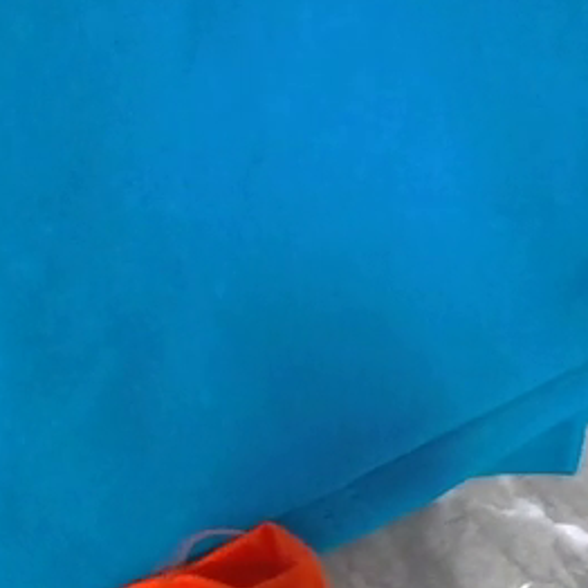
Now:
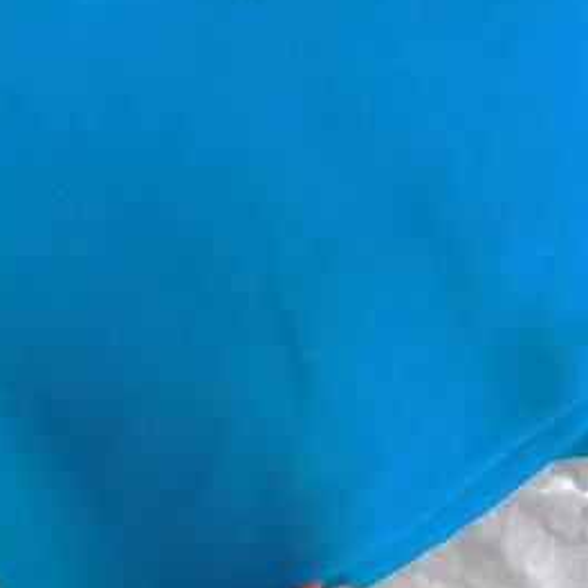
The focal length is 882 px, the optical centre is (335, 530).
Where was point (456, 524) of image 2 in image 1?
[379, 508]
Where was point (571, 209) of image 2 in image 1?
[515, 183]
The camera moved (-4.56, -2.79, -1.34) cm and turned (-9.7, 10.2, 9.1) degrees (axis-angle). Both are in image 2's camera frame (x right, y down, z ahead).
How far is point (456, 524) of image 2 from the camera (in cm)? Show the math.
Match in image 1: (379, 508)
Lens distortion: small
Without the rotation = (379, 508) rotated by (9.7, -10.2, -9.1) degrees = (205, 362)
Disparity in x = 205 - 456 = -251 px
Pixels from centre = 205 - 335 = -130 px
Depth = (focal length × move right - pixels from centre × move ahead) / disparity = (882 × (-4.56) - (-130) × (-1.34)) / (-251) = (-4021.92 - 174.2) / (-251) = -4196.12 / (-251) = 16.7 cm
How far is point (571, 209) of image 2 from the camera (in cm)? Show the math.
Match in image 1: (515, 183)
Lens distortion: small
Without the rotation = (515, 183) rotated by (9.7, -10.2, -9.1) degrees = (291, -10)
Disparity in x = 291 - 571 = -280 px
Pixels from centre = 291 - 335 = -44 px
Depth = (focal length × move right - pixels from centre × move ahead) / disparity = (882 × (-4.56) - (-44) × (-1.34)) / (-280) = (-4021.92 - 58.96) / (-280) = -4080.88 / (-280) = 14.6 cm
